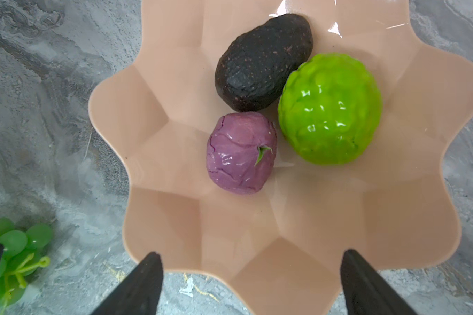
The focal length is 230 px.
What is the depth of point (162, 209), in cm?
16.2
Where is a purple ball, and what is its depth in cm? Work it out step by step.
Location: (243, 138)
Edges: (206, 153), (276, 153)
Size in the image = 276 − 206 = 70 px
Real size ≈ 4.8 cm
Depth = focal length × real size / size in the image = 230 × 4.8 / 70 = 15.8 cm
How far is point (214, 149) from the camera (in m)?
0.159
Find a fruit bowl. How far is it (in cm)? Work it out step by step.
Location: (269, 240)
Edges: (127, 209), (436, 48)
Size in the image = √((436 − 127)² + (209 − 48)²) = 348 px
Real size ≈ 23.4 cm
Depth = focal length × real size / size in the image = 230 × 23.4 / 348 = 15.5 cm
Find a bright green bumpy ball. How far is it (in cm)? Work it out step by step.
Location: (329, 108)
Edges: (283, 89), (375, 128)
Size in the image = √((375 − 283)² + (128 − 89)²) = 100 px
Real size ≈ 6.6 cm
Depth = focal length × real size / size in the image = 230 × 6.6 / 100 = 15.2 cm
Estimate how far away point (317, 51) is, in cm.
21.2
